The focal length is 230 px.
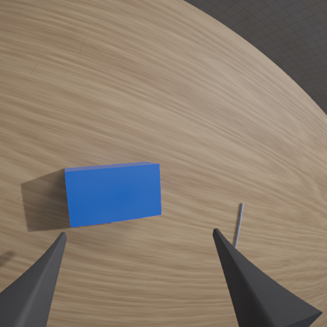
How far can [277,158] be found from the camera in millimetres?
339

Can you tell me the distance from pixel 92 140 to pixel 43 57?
0.104 meters

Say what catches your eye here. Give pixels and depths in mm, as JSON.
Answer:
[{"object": "block", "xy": [113, 193], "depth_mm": 197}]

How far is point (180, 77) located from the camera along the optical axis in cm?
25.7

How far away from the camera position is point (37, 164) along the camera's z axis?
199 mm

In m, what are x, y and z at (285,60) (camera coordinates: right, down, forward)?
(0.415, -0.338, 0.627)

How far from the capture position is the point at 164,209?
0.259m

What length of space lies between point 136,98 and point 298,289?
1.847ft

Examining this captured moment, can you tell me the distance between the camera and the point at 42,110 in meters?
0.197

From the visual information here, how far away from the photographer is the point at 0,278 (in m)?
0.183

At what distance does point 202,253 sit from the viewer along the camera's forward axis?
28.9 cm

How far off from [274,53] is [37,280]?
79.6cm

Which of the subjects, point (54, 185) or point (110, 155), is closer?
point (54, 185)

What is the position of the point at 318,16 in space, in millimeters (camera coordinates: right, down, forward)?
(399, -358, 390)

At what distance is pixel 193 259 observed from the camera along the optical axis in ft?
0.928

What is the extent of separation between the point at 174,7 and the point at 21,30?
0.190 meters
